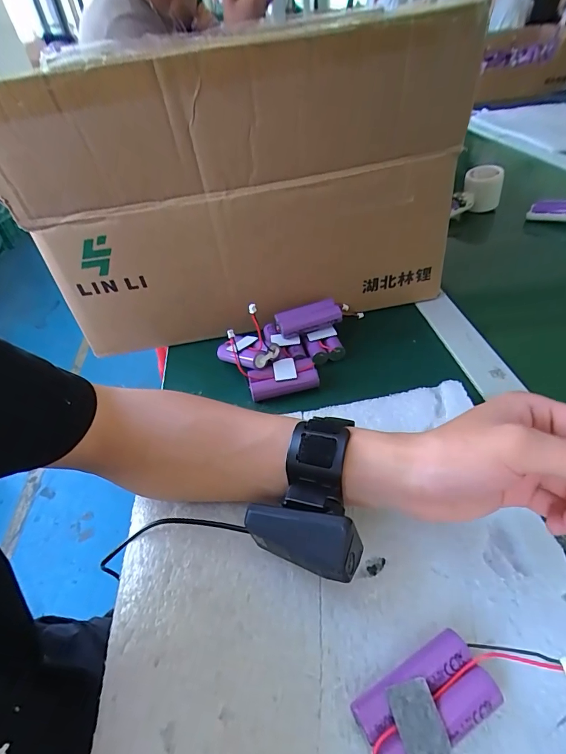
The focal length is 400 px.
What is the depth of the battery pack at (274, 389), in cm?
39.3
